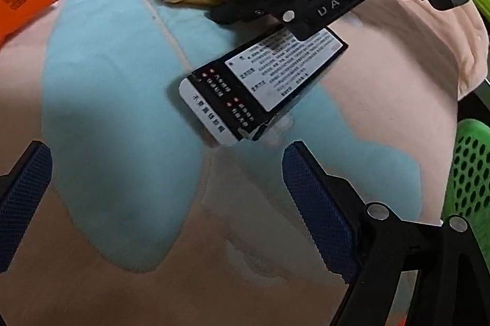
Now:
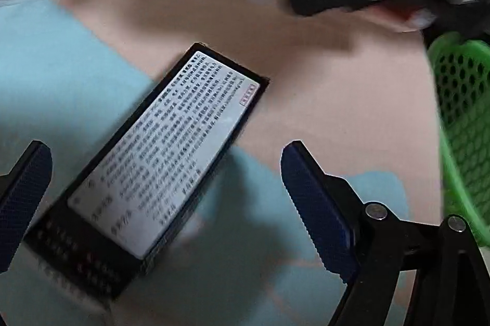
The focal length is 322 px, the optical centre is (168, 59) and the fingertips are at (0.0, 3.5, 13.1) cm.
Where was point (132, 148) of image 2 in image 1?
[269, 47]
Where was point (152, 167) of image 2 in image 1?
[280, 62]
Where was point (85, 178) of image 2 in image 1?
[238, 52]
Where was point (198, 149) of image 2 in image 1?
[306, 63]
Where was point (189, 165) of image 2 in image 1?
[301, 69]
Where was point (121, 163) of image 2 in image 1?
[261, 53]
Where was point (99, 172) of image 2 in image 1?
[247, 53]
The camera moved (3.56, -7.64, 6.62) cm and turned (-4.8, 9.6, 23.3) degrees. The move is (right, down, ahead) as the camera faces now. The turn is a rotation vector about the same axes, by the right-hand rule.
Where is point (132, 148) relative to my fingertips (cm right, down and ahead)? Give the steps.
In image 1: (269, 47)
Lens distortion: small
Without the rotation = (269, 47) rotated by (4.8, -9.6, -23.3) degrees = (197, -6)
Shift in y = -6 - 148 = -154 px
Pixels from centre = -6 - 59 = -65 px
Depth = (focal length * move down - pixels from centre * move ahead) / shift = (322 * (-7.64) - (-65) * 6.62) / (-154) = (-2460.08 - (-430.3)) / (-154) = -2029.78 / (-154) = 13.2 cm
Right of the camera: about -1.5 cm
Down from the camera: about 3.8 cm
Offset = (right, down, depth) - fingertips = (-1.5, 3.8, 13.2) - (0.0, 3.5, 13.1) = (-1.5, 0.3, 0.1) cm
Would closing now pinch that exact spot? yes
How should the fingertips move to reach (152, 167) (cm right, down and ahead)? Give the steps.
In image 1: (280, 62)
Lens distortion: small
Without the rotation = (280, 62) rotated by (4.8, -9.6, -23.3) degrees = (211, 4)
Shift in y = 4 - 167 = -163 px
Pixels from centre = 4 - 59 = -55 px
Depth = (focal length * move down - pixels from centre * move ahead) / shift = (322 * (-7.64) - (-55) * 6.62) / (-163) = (-2460.08 - (-364.1)) / (-163) = -2095.98 / (-163) = 12.9 cm
Right of the camera: about -0.6 cm
Down from the camera: about 4.6 cm
Offset = (right, down, depth) - fingertips = (-0.6, 4.6, 12.9) - (0.0, 3.5, 13.1) = (-0.6, 1.1, -0.2) cm
Would closing now pinch that exact spot? maybe
